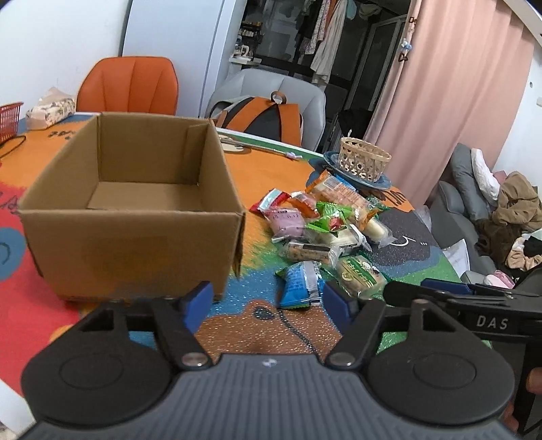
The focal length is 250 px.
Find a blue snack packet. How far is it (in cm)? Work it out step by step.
Location: (304, 287)
Edge pixels: (299, 262), (302, 307)
Apparent span = √((302 - 299)² + (307 - 262)²) = 45 px
Real span ≈ 4.3 cm
Depth = focal length × real span / apparent span = 250 × 4.3 / 45 = 23.9 cm
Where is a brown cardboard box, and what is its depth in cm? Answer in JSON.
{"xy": [170, 225], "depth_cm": 13.6}
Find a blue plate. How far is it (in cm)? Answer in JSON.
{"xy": [332, 156], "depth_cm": 53.2}
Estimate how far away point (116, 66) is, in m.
0.809
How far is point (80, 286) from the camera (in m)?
0.143
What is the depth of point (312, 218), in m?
0.348
